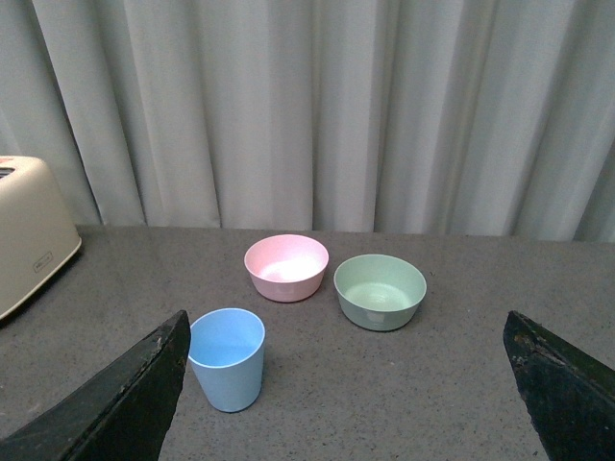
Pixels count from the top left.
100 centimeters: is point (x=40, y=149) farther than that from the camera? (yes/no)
no
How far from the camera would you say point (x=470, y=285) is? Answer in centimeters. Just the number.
56.6
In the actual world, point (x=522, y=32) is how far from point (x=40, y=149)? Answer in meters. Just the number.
0.774
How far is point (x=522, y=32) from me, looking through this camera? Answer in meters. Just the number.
0.548
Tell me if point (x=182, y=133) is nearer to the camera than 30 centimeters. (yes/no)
no
